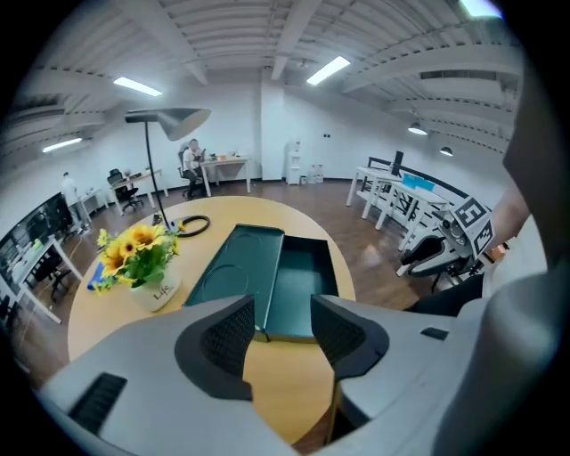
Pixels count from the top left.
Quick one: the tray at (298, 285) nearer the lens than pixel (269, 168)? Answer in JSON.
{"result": true}
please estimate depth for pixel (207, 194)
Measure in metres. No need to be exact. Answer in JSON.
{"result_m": 2.92}
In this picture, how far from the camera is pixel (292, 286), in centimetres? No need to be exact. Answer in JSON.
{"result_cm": 30}
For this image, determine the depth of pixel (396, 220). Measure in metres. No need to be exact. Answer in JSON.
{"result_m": 2.35}
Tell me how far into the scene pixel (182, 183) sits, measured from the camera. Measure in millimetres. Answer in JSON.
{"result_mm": 3257}
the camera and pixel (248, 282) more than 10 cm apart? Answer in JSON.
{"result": true}
